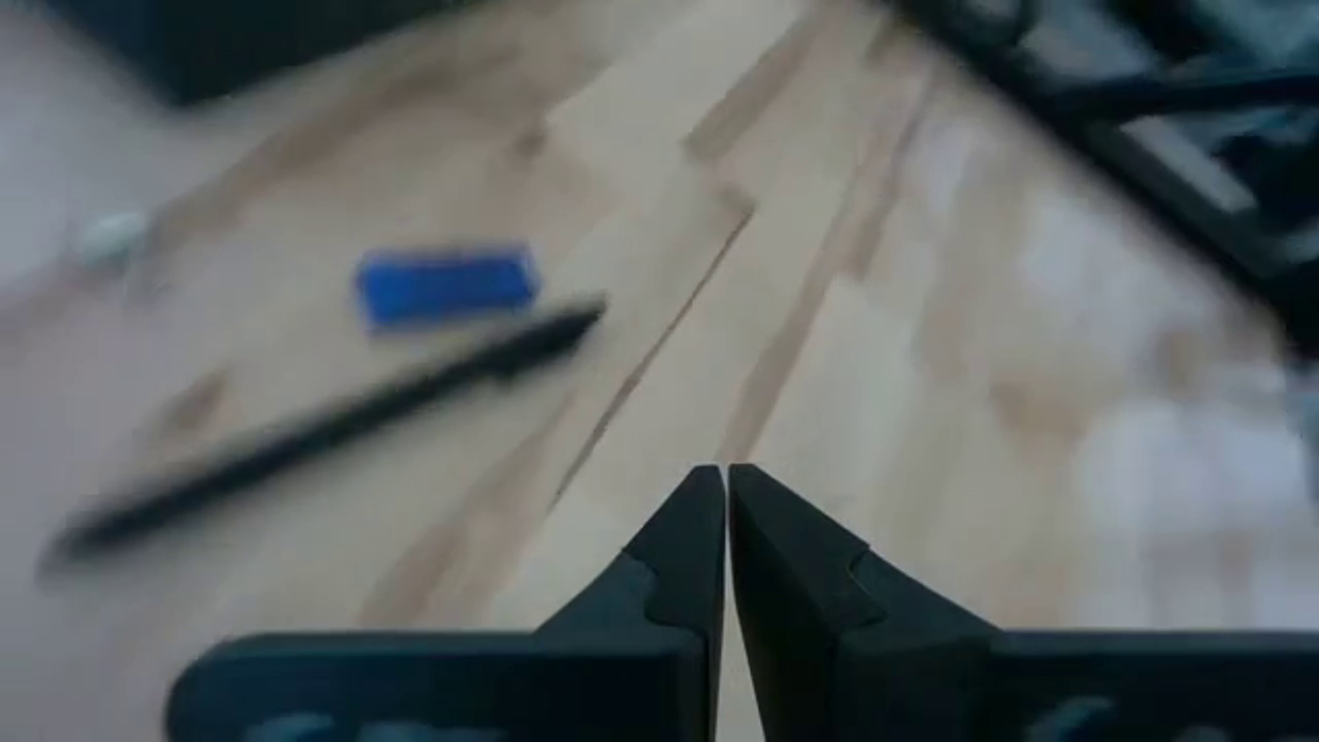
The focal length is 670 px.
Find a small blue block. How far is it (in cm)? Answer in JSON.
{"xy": [433, 287], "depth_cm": 19.1}
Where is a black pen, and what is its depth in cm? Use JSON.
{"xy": [167, 497], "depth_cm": 13.9}
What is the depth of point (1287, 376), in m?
0.44
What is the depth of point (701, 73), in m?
0.33
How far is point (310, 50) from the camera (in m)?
0.22
